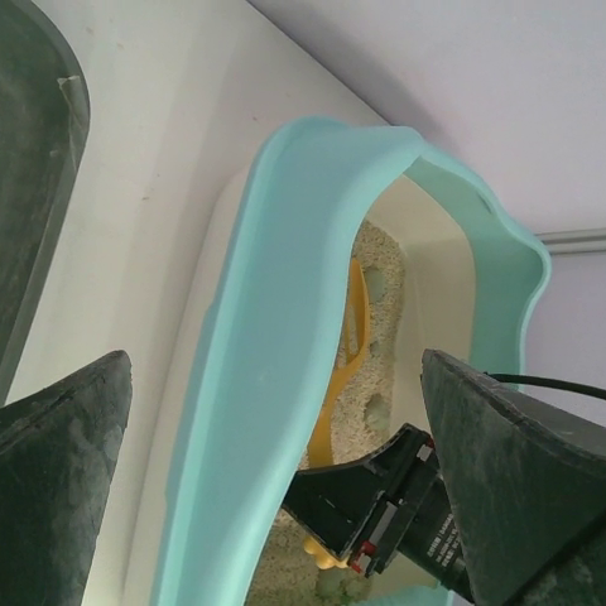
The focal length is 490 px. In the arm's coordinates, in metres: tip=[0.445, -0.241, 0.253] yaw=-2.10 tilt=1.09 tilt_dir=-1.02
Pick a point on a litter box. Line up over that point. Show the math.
Litter box: pixel (260, 328)
Spot straight below the gripper: (38, 339)
Offset right in the image ≈ 0.094 m
Offset up in the image ≈ 0.006 m
Image right, in the arm's axes = (cos(yaw), sin(yaw)) = (cos(-2.10), sin(-2.10)) = (-0.505, -0.863)
Image up, in the arm's axes = (-sin(yaw), cos(yaw)) = (0.863, -0.505)
Move = offset right × image right + offset up × image up = 0.094 × (-0.505, -0.863) + 0.006 × (0.863, -0.505) = (-0.042, -0.084) m
New position = tip + move = (0.445, -0.241) + (-0.042, -0.084) = (0.403, -0.325) m
Length of the move = √((-0.042)² + (-0.084)²) = 0.094 m
Lined up to begin with (within 0.02 m)? 0.094 ≥ 0.02, so no
